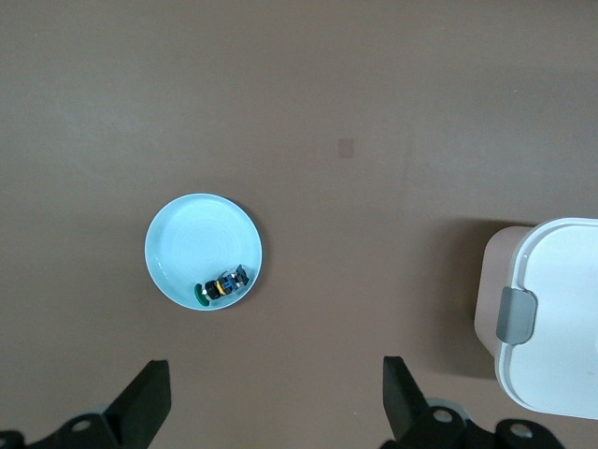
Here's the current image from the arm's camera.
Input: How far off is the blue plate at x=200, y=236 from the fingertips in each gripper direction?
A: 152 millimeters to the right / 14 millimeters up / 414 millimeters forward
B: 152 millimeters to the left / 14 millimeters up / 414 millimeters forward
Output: B
